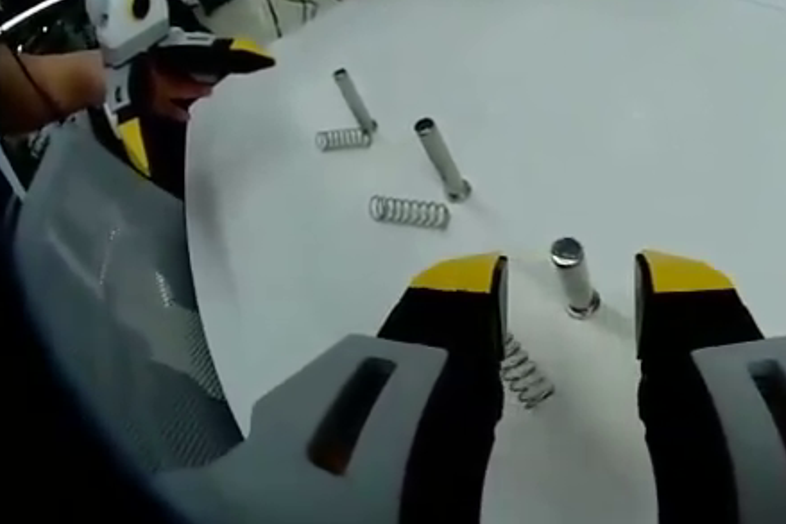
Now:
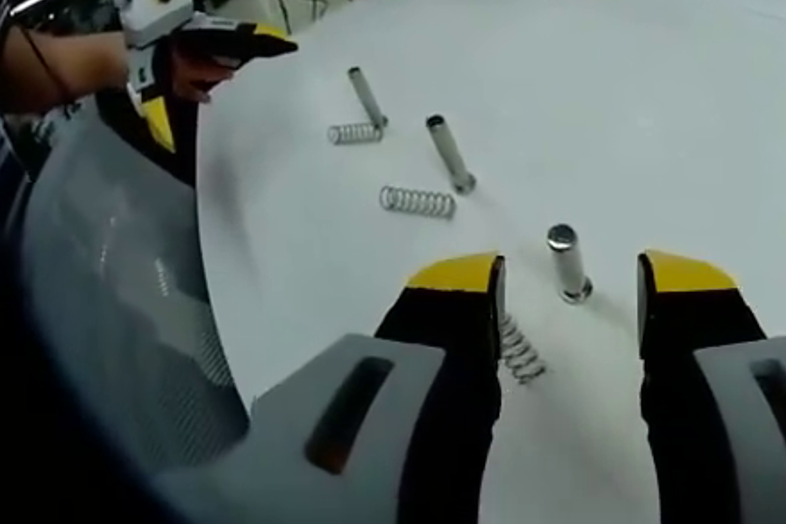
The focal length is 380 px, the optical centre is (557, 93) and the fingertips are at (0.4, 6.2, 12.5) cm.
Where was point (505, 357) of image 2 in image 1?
[508, 377]
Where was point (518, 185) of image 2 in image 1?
[515, 190]
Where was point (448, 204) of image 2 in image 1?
[442, 214]
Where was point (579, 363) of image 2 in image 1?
[585, 378]
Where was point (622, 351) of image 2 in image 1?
[626, 361]
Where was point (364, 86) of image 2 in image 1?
[351, 89]
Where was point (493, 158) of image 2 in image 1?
[487, 162]
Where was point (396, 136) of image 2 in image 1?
[385, 142]
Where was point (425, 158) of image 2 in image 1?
[416, 164]
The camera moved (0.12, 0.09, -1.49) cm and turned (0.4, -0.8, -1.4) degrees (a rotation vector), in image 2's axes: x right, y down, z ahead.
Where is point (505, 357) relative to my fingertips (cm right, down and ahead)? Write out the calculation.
Match in image 1: (508, 377)
Lens distortion: too large to triangulate
Depth by eye ≈ 14.8 cm
Right of the camera ≈ -2.5 cm
Down from the camera ≈ 12.6 cm
Offset = (right, down, depth) − fingertips = (-2.5, 12.6, 14.8) − (0.4, 6.2, 12.5) = (-2.9, 6.4, 2.3) cm
Is that point where the fingertips would close? no
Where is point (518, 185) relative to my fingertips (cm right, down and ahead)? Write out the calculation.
Match in image 1: (515, 190)
Lens distortion: small
Without the rotation = (515, 190) rotated by (-0.4, 0.8, 1.4) degrees = (518, 192)
Disparity in y = 192 − 185 = 7 px, too small to triangulate
Depth by eye ≈ 23.8 cm
Right of the camera = (x − centre x) × depth ÷ focal length = (518 − 557) × 23.8 ÷ 380 = -2.4 cm
Down from the camera = (y − centre y) × depth ÷ focal length = (185 − 93) × 23.8 ÷ 380 = 5.8 cm
Offset = (right, down, depth) − fingertips = (-2.4, 5.8, 23.8) − (0.4, 6.2, 12.5) = (-2.8, -0.4, 11.3) cm
Is that point where the fingertips would close? no
